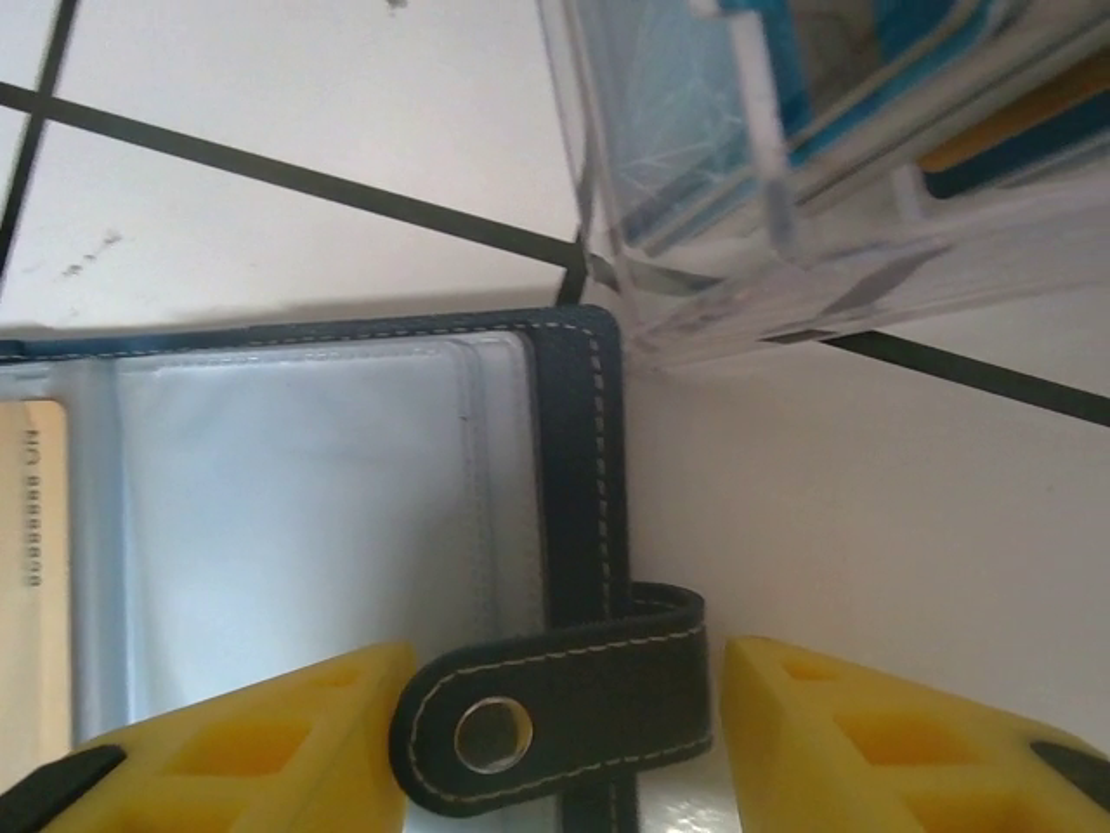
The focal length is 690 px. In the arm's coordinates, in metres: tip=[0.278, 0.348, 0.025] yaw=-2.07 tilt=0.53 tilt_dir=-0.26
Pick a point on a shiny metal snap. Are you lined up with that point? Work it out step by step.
Shiny metal snap: pixel (495, 728)
Going straight down, the gripper lands at: (569, 676)
Offset right in the picture ≈ -0.008 m
Offset up in the picture ≈ -0.003 m
Picture right, in the arm's axes = (cos(yaw), sin(yaw)) = (cos(-2.07), sin(-2.07)) = (-0.479, -0.878)
Picture up, in the arm's axes = (-sin(yaw), cos(yaw)) = (0.878, -0.479)
Move = offset right × picture right + offset up × picture up = -0.008 × (-0.479, -0.878) + (-0.003) × (0.878, -0.479) = (0.001, 0.008) m
Target = tip + move = (0.278, 0.348) + (0.001, 0.008) = (0.279, 0.356) m
Length of the move = √(0.001² + 0.008²) = 0.008 m
Lined up (within 0.02 m)? 0.008 < 0.02, so yes
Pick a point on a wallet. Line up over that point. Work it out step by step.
Wallet: pixel (299, 493)
Going straight down, the gripper lands at: (569, 676)
Offset right in the picture ≈ -0.040 m
Offset up in the picture ≈ 0.026 m
Picture right, in the arm's axes = (cos(yaw), sin(yaw)) = (cos(-2.07), sin(-2.07)) = (-0.479, -0.878)
Picture up, in the arm's axes = (-sin(yaw), cos(yaw)) = (0.878, -0.479)
Move = offset right × picture right + offset up × picture up = -0.040 × (-0.479, -0.878) + 0.026 × (0.878, -0.479) = (0.042, 0.023) m
Target = tip + move = (0.278, 0.348) + (0.042, 0.023) = (0.320, 0.371) m
Length of the move = √(0.042² + 0.023²) = 0.048 m
Lined up before moving (within 0.02 m)? 0.048 ≥ 0.02, so no
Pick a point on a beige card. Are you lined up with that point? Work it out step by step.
Beige card: pixel (37, 721)
Going straight down, the gripper lands at: (569, 676)
Offset right in the picture ≈ -0.086 m
Offset up in the picture ≈ -0.009 m
Picture right, in the arm's axes = (cos(yaw), sin(yaw)) = (cos(-2.07), sin(-2.07)) = (-0.479, -0.878)
Picture up, in the arm's axes = (-sin(yaw), cos(yaw)) = (0.878, -0.479)
Move = offset right × picture right + offset up × picture up = -0.086 × (-0.479, -0.878) + (-0.009) × (0.878, -0.479) = (0.033, 0.080) m
Target = tip + move = (0.278, 0.348) + (0.033, 0.080) = (0.311, 0.428) m
Length of the move = √(0.033² + 0.080²) = 0.087 m
Lined up (within 0.02 m)? 0.087 ≥ 0.02, so no
